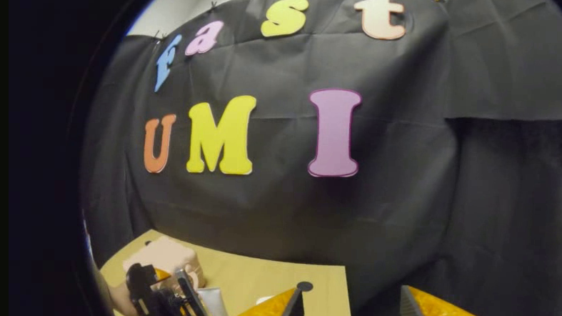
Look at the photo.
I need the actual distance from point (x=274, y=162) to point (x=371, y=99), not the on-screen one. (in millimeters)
approx. 422 mm
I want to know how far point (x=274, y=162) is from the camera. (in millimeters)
approx. 847 mm
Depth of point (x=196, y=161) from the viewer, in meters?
approx. 0.937 m
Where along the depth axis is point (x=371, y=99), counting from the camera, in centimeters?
approx. 75.7 cm
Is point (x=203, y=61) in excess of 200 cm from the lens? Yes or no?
no
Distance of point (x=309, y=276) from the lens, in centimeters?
approx. 72.9 cm
